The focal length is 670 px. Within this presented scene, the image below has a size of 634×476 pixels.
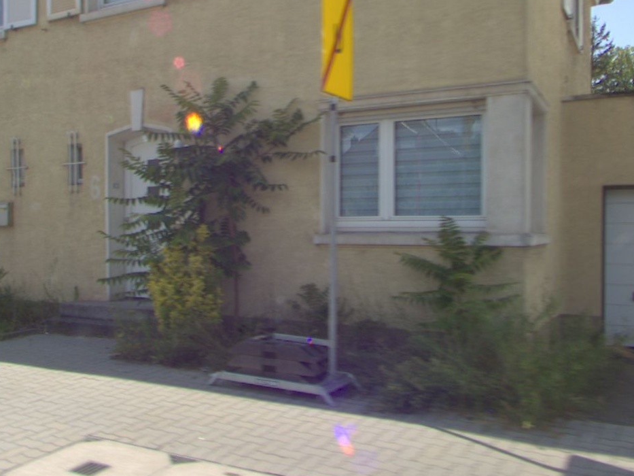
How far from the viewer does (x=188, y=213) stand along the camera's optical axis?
7231 millimetres

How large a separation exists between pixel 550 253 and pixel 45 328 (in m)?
6.27

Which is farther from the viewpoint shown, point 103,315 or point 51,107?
point 51,107

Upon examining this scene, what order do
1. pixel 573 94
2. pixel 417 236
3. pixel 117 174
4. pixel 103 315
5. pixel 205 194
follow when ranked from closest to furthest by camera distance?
pixel 417 236 → pixel 205 194 → pixel 103 315 → pixel 117 174 → pixel 573 94

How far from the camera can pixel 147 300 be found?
24.5ft

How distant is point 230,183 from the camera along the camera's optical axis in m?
7.52

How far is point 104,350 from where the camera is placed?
23.1 ft

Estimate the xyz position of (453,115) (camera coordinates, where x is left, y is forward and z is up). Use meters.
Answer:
(-1.41, 7.13, 1.22)

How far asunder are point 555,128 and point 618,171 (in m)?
1.25

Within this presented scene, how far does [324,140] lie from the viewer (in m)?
7.49

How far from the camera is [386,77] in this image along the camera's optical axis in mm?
7176

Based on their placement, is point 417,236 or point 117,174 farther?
point 117,174

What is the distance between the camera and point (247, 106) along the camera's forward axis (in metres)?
7.87

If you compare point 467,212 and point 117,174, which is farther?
point 117,174

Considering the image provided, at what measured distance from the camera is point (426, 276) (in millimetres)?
7027

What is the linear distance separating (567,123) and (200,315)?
5.65m

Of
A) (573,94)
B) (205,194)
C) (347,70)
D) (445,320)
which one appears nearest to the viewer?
(347,70)

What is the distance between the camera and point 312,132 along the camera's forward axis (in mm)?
7558

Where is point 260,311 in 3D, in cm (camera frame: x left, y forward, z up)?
(68, 786, -83)

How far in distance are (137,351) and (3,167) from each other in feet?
15.8

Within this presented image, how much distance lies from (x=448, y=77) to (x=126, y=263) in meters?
4.91

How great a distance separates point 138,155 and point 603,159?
6.22 meters

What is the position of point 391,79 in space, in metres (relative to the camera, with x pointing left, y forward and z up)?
(-0.77, 7.14, 1.61)
